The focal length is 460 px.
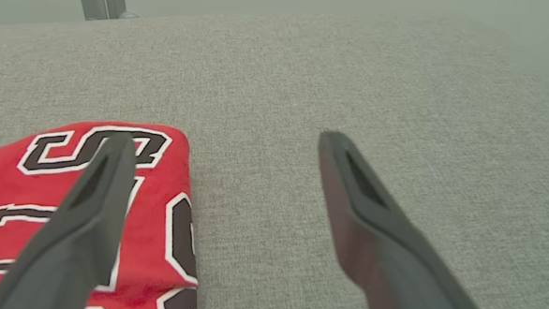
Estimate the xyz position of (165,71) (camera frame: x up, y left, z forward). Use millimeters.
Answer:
(63, 83, 340)

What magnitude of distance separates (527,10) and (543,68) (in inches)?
22.22

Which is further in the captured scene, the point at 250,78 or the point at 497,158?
the point at 250,78

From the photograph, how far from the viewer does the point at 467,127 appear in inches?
12.41

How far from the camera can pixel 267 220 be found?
0.778 ft

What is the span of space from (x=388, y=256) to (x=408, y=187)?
195 mm

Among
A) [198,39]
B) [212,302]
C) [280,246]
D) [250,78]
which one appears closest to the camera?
[212,302]

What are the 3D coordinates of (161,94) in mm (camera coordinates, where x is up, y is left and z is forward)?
(42, 80, 315)

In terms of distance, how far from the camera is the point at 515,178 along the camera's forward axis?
0.281 metres

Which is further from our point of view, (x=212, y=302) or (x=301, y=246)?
(x=301, y=246)

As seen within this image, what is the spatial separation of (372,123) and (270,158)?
0.256 feet

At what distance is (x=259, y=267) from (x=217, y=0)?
0.640m

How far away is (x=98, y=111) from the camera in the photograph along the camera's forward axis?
0.293 metres

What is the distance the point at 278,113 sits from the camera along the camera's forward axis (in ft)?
1.009

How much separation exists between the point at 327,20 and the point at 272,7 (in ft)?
1.193

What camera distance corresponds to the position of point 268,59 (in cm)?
36.9

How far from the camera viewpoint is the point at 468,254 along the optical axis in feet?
0.775

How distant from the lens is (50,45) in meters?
0.374

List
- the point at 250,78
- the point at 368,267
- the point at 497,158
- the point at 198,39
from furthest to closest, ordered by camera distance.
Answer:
the point at 198,39 > the point at 250,78 > the point at 497,158 > the point at 368,267

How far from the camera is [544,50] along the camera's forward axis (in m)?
0.933

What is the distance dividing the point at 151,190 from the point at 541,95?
298 millimetres

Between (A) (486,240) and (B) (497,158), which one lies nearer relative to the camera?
(A) (486,240)

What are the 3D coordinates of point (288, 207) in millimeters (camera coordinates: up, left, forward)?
(-27, -6, 245)
